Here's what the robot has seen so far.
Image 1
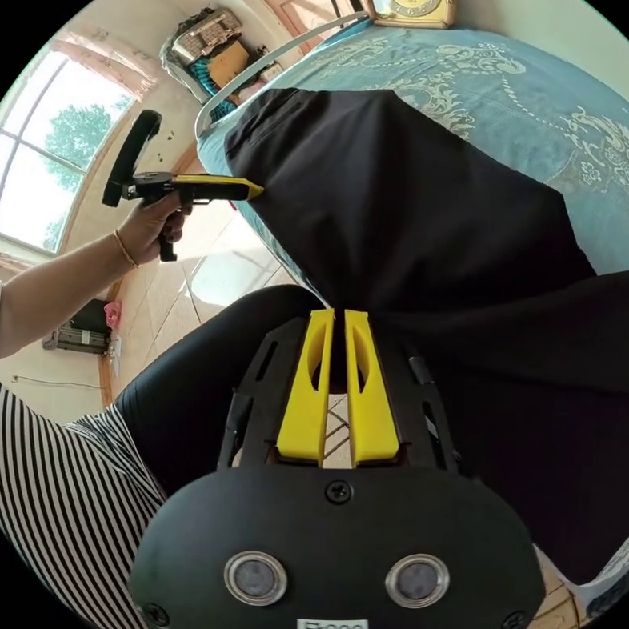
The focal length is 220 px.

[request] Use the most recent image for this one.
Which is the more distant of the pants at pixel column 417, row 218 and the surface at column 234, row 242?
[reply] Looks like the surface at column 234, row 242.
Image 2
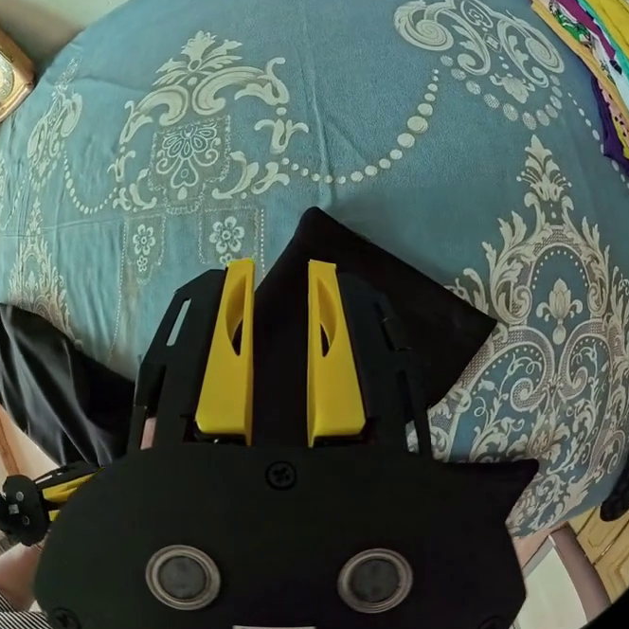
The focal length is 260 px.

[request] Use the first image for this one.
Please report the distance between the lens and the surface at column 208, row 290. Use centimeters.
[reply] 157 centimeters from the camera.
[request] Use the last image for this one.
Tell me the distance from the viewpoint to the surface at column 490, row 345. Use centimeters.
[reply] Estimated at 25 centimeters.
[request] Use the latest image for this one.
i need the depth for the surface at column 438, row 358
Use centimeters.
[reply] Around 25 centimeters.
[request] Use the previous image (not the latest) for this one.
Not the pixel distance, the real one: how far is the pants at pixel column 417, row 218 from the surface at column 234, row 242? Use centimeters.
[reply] Around 153 centimeters, point to point.
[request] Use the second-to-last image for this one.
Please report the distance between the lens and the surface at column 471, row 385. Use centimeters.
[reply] I'd estimate 19 centimeters.
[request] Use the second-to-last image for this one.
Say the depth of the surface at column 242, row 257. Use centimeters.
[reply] The depth is 145 centimeters.
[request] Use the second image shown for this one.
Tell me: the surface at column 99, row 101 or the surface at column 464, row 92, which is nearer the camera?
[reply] The surface at column 464, row 92 is closer to the camera.
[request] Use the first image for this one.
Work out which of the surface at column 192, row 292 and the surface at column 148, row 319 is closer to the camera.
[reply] The closer one is the surface at column 192, row 292.
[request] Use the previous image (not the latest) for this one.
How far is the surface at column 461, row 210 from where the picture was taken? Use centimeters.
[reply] The surface at column 461, row 210 sits about 22 centimeters away.
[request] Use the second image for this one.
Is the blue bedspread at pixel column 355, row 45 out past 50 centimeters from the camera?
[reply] no
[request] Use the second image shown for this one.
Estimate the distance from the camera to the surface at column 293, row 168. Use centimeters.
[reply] Around 26 centimeters.
